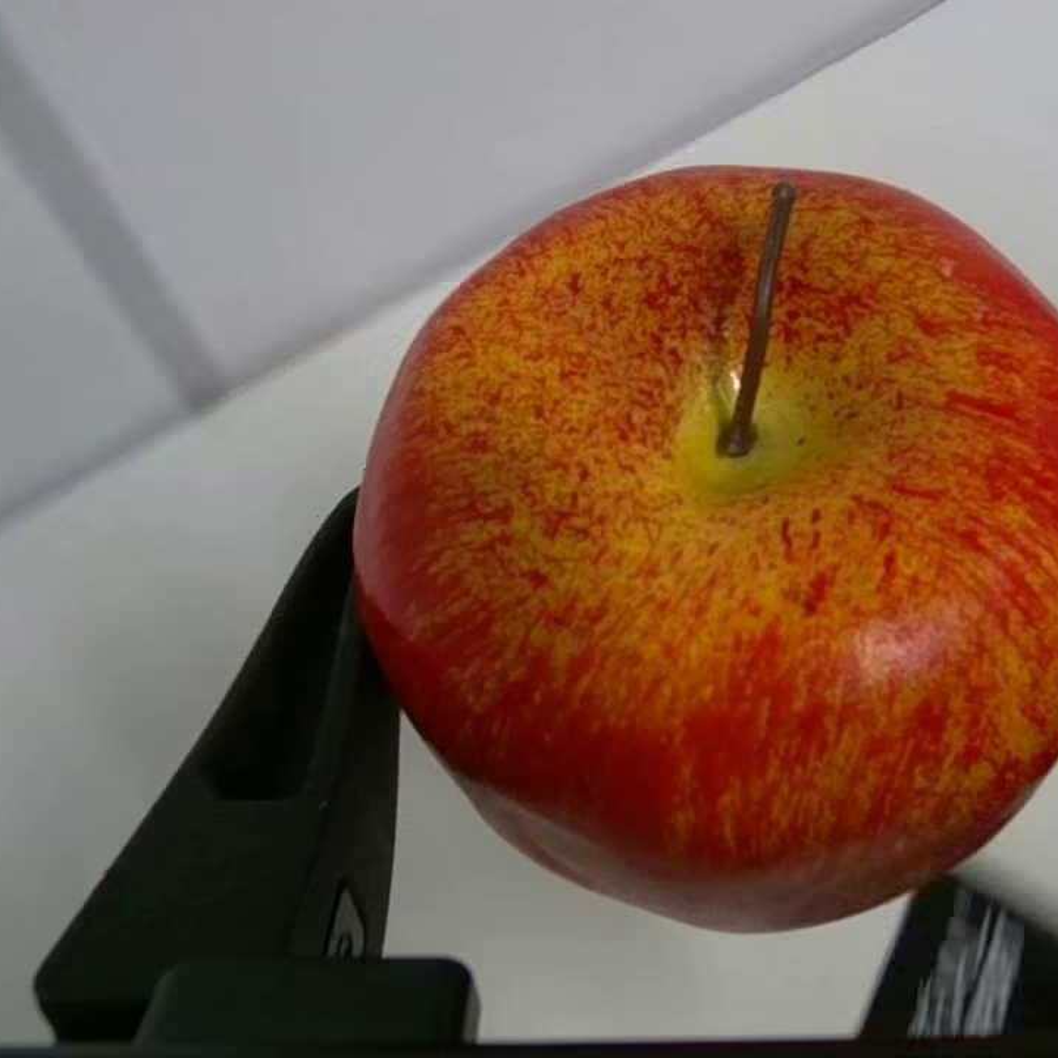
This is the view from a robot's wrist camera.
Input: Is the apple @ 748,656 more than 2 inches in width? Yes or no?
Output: Yes
